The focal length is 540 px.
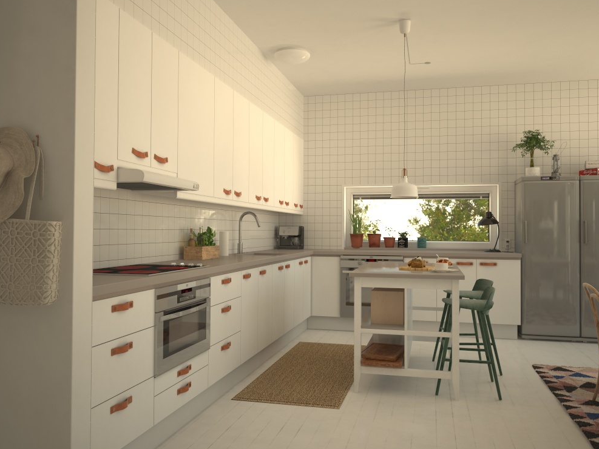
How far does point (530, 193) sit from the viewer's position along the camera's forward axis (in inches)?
228

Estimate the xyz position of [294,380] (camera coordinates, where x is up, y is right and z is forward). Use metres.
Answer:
(-1.20, -0.04, 4.13)

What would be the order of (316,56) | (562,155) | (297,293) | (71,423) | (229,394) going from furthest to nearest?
1. (562,155)
2. (297,293)
3. (316,56)
4. (229,394)
5. (71,423)

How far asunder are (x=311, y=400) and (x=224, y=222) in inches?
82.0

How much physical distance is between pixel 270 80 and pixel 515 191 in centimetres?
309

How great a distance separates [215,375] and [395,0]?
3008 mm

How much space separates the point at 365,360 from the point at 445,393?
624 millimetres

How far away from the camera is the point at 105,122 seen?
269cm

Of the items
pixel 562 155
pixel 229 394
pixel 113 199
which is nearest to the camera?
pixel 113 199

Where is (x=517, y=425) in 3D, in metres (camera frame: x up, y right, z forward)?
(-1.21, 1.31, 3.26)

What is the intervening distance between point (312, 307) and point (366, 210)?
148cm

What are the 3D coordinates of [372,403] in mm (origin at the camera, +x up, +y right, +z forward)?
(-1207, 494, 3636)

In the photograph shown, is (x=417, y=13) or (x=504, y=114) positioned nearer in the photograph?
(x=417, y=13)

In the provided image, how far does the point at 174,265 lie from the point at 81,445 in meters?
1.47

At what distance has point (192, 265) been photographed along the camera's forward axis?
134 inches

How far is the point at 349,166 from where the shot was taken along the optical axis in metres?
6.78

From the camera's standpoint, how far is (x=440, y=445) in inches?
116

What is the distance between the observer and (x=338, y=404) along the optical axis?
3.60 metres

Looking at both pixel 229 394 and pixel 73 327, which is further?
pixel 229 394

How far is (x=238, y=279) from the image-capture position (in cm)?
393

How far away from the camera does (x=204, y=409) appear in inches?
137

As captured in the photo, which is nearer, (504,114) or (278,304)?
(278,304)

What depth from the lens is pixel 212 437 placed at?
9.90 feet
